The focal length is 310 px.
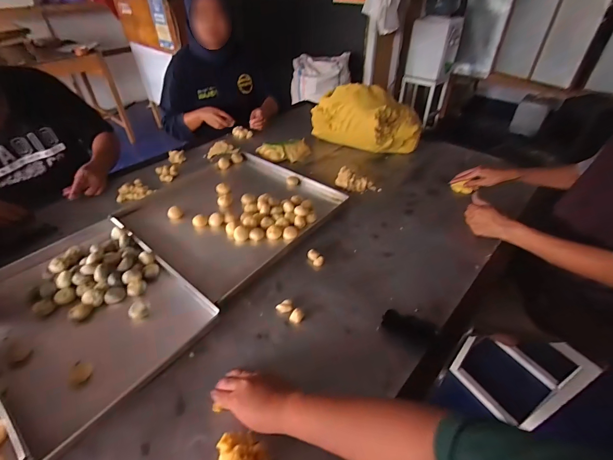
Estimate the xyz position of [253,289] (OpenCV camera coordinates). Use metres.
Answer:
(-0.119, 0.133, 0.702)

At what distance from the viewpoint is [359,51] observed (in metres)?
2.44

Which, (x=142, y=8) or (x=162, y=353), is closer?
(x=162, y=353)

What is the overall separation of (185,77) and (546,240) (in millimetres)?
1412

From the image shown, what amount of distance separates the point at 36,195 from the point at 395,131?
1.32 metres

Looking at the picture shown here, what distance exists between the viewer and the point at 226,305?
665 mm

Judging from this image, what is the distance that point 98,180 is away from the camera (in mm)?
1034

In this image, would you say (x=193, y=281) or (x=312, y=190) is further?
(x=312, y=190)

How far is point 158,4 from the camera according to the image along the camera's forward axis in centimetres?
206.0

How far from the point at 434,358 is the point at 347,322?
0.570ft

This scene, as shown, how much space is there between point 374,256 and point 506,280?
0.38 metres

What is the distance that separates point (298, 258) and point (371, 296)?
0.654 ft

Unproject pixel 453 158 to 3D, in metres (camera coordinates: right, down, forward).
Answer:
(0.536, -0.261, 1.137)

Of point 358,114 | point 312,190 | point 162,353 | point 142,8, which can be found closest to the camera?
point 162,353

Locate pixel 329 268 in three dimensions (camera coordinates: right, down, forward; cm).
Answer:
(5.5, 9.5, 76.3)

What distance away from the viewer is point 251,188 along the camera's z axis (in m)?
1.05

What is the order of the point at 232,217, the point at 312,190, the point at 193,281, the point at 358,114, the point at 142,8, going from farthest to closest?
the point at 142,8 → the point at 358,114 → the point at 312,190 → the point at 232,217 → the point at 193,281

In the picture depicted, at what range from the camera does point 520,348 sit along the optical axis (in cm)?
124.7

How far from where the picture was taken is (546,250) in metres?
0.68

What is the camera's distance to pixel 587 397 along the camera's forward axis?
2.725ft

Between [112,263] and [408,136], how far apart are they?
1.03m

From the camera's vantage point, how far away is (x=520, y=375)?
123.9 centimetres

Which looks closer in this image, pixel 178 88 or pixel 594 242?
pixel 594 242
